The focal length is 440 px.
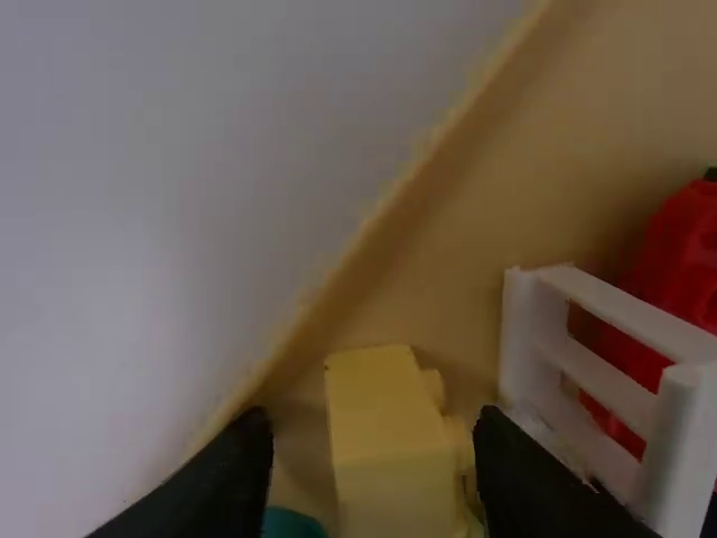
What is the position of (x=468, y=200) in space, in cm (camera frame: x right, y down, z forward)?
(2.0, -1.5, 8.8)

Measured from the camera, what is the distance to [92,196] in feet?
0.26

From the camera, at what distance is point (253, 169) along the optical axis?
0.266ft

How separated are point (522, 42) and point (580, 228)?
40 millimetres

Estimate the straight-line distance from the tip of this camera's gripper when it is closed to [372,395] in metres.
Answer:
0.02

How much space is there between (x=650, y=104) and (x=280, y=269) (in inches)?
3.16

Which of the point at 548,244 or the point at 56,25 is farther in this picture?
the point at 548,244

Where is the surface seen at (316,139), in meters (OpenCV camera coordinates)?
(-0.010, -0.025, 0.081)

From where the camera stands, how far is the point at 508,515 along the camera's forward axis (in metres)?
0.07

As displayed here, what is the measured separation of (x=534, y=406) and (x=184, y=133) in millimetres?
90

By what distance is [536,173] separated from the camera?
0.287 feet

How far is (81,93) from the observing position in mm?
73

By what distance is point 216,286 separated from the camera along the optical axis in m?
0.09

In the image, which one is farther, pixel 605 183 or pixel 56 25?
pixel 605 183

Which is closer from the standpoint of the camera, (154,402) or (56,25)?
(56,25)

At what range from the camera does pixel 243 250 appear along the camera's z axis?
86 mm

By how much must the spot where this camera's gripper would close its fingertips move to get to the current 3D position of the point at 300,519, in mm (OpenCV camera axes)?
(-17, 27, 13)

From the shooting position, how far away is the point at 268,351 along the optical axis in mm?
84

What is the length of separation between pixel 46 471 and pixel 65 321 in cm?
4.0

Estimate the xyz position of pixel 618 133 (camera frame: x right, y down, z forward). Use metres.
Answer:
(0.050, -0.028, 0.087)

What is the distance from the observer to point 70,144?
0.07 m

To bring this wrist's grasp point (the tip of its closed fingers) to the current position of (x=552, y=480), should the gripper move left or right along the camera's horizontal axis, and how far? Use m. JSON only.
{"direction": "right", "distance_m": 0.026}

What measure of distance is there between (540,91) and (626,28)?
19mm

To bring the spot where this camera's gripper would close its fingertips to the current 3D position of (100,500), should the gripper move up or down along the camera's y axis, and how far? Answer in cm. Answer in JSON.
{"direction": "down", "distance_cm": 2.0}
